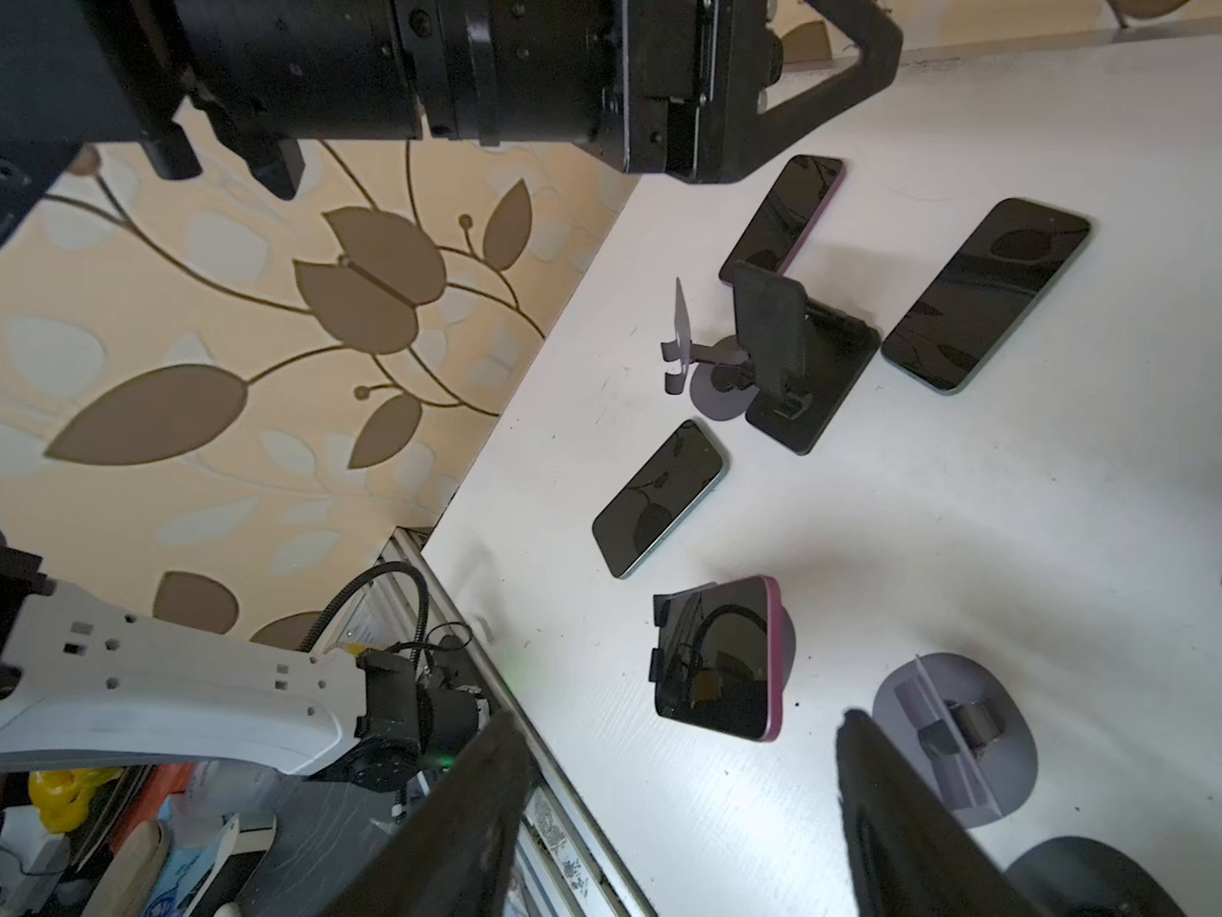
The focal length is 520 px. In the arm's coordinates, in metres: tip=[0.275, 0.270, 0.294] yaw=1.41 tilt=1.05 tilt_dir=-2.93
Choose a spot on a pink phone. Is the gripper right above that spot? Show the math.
Pink phone: at (725, 635)
Where the gripper would land: (928, 737)
Gap right in the picture ≈ -0.074 m
Gap up in the picture ≈ 0.045 m
Picture right, in the arm's axes = (cos(yaw), sin(yaw)) = (cos(1.41), sin(1.41)) = (0.160, 0.987)
Picture up, in the arm's axes = (-sin(yaw), cos(yaw)) = (-0.987, 0.160)
Move = gap right × picture right + gap up × picture up = -0.074 × (0.160, 0.987) + 0.045 × (-0.987, 0.160) = (-0.056, -0.066) m
New position = tip + move = (0.275, 0.270) + (-0.056, -0.066) = (0.219, 0.204) m
Length of the move = √((-0.056)² + (-0.066)²) = 0.087 m
Lined up (within 0.02 m)? 0.087 ≥ 0.02, so no
